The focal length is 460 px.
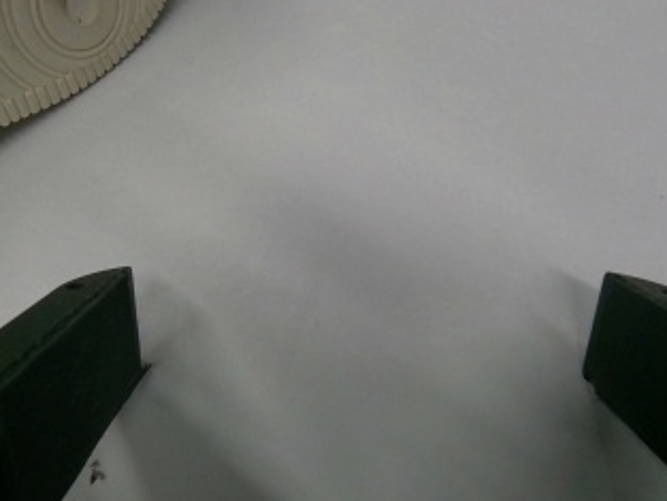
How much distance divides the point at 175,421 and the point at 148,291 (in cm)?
2.7

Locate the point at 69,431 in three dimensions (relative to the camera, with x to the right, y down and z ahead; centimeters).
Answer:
(-3.7, 2.5, 6.3)

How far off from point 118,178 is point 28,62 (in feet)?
0.176

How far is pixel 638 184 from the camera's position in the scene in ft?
0.403

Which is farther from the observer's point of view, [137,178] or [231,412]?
[137,178]

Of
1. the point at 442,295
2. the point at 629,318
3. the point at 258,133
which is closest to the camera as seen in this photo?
the point at 629,318

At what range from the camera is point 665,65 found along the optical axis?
0.141 m

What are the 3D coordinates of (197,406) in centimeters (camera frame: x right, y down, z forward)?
(-2.5, 2.8, 8.3)

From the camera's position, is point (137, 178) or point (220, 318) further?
point (137, 178)

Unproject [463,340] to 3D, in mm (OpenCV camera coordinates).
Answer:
(28, 19, 101)

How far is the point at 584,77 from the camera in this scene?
139mm

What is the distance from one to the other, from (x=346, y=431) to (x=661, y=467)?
2.15 inches

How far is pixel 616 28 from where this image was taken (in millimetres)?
146

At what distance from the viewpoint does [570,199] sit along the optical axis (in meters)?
0.121

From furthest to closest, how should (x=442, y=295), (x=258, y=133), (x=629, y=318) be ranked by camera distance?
(x=258, y=133) → (x=442, y=295) → (x=629, y=318)

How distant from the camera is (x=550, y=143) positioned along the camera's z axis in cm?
12.8

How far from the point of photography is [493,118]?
0.132m

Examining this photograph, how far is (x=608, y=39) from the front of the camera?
0.144 metres

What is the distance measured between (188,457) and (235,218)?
0.166 ft

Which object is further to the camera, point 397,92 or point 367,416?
point 397,92

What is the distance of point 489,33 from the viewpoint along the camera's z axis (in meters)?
0.146

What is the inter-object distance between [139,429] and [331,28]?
0.407 feet
